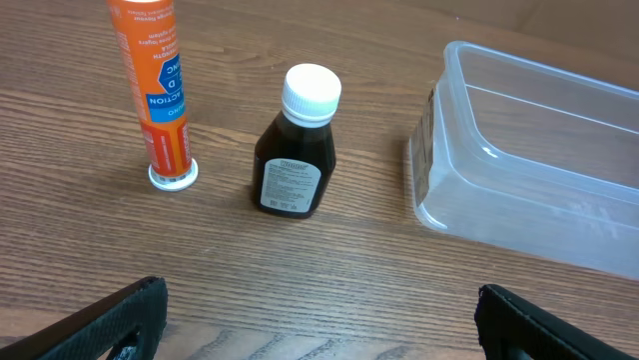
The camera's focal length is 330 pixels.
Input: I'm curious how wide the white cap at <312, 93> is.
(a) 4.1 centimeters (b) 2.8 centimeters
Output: (b) 2.8 centimeters
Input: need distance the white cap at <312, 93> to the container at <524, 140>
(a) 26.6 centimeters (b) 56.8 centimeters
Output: (a) 26.6 centimeters
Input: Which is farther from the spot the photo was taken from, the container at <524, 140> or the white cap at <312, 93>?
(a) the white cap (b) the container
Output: (b) the container
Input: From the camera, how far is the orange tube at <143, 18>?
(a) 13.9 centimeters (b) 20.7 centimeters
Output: (a) 13.9 centimeters
